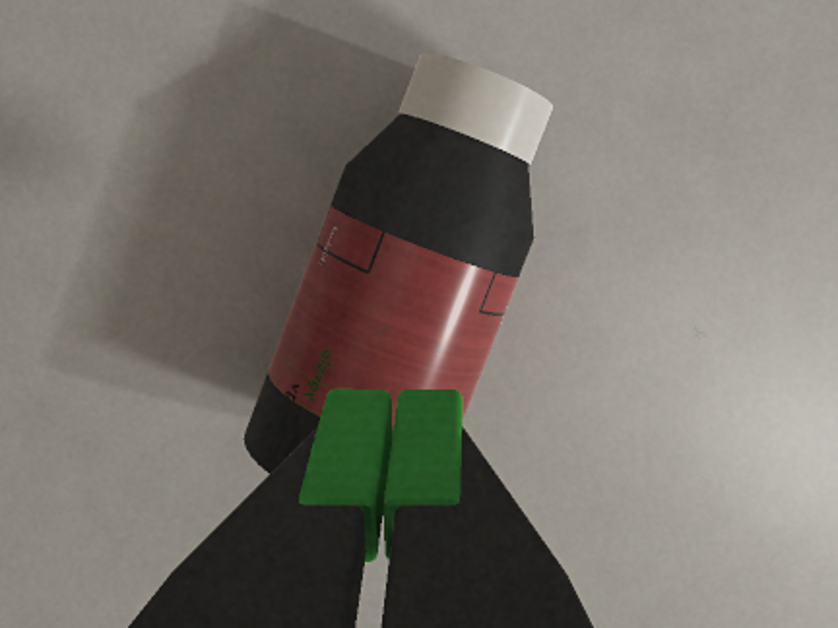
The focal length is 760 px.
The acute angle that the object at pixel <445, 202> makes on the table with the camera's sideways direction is 69°.
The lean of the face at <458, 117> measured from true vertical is 69°.
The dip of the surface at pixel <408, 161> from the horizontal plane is 44°.
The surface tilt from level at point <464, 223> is 6°.
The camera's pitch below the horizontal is 75°.
